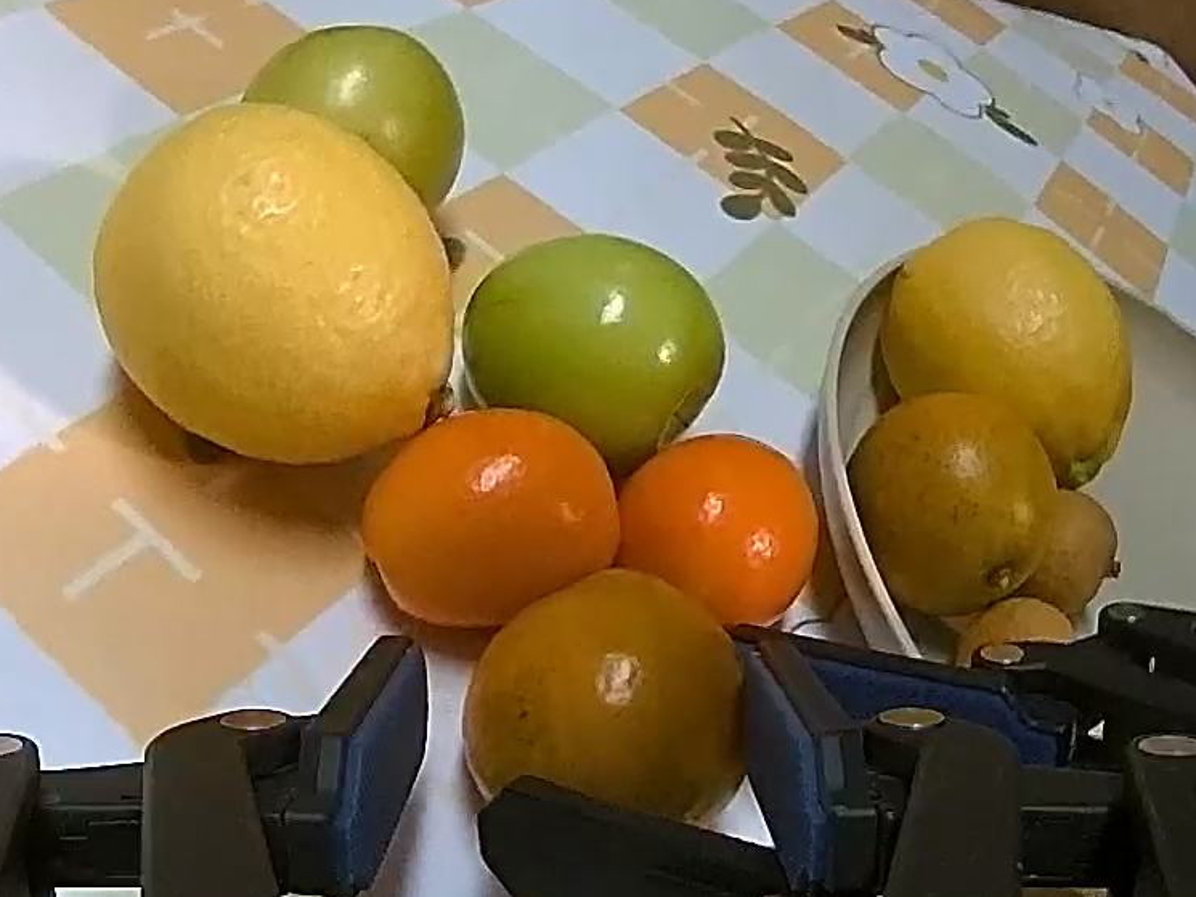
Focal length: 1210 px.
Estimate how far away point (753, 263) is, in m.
0.307
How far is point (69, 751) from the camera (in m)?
0.160
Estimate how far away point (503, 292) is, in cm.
21.5
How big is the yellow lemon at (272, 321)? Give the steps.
Real size ≈ 5.8 cm
Opposite edges: (272, 105), (272, 461)
Size in pixels = 461 − 105 = 356 px
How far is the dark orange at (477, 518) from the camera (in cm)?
19.4
